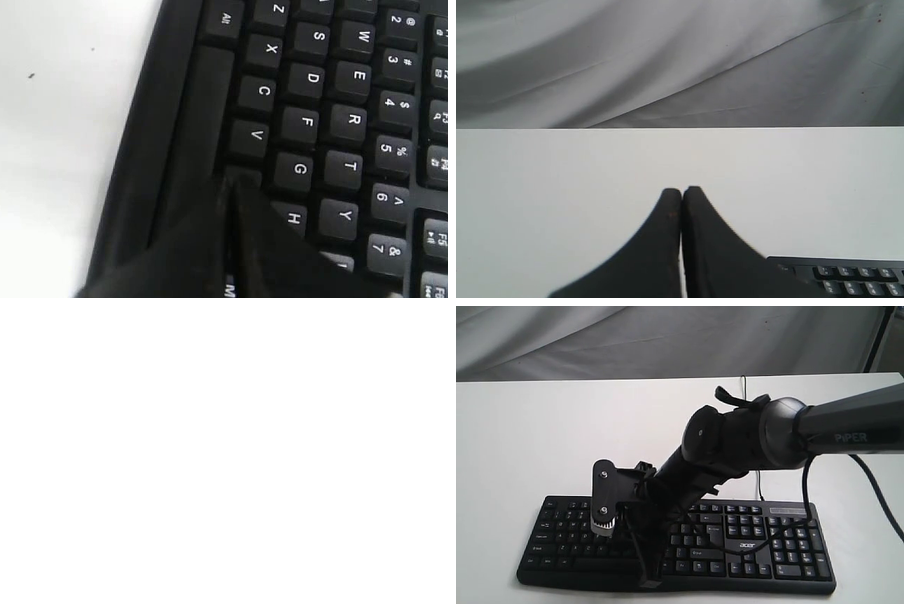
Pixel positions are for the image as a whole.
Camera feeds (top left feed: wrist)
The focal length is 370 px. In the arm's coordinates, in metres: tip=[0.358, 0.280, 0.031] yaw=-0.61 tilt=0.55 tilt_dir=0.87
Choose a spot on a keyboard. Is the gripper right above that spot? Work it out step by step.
Keyboard: pixel (318, 79)
Going straight down, the gripper lands at: (226, 217)
Offset right in the picture ≈ 0.036 m
Offset up in the picture ≈ 0.055 m
Picture right, in the arm's axes = (cos(yaw), sin(yaw)) = (cos(-0.61), sin(-0.61)) = (0.820, -0.573)
Picture up, in the arm's axes = (-sin(yaw), cos(yaw)) = (0.573, 0.820)
Move = offset right · picture right + offset up · picture up = 0.036 · (0.820, -0.573) + 0.055 · (0.573, 0.820) = (0.061, 0.024) m
Target = tip + move = (0.358, 0.280) + (0.061, 0.024) = (0.419, 0.304) m
Distance to move = √(0.061² + 0.024²) = 0.066 m
Lined up (within 0.02 m)? 0.066 ≥ 0.02, so no
